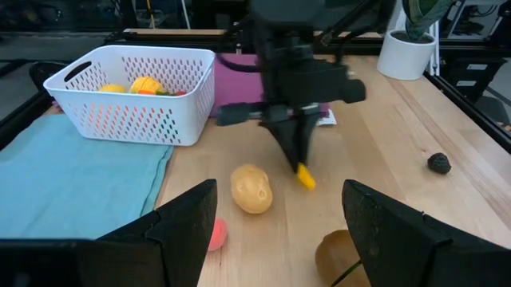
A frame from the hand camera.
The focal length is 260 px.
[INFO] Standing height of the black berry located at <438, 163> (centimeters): 2
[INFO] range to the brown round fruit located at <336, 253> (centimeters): 21
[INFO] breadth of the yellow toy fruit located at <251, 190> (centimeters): 4
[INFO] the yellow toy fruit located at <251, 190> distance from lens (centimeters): 27
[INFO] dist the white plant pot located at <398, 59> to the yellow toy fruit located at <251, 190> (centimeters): 44
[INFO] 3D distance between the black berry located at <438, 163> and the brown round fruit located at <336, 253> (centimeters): 21
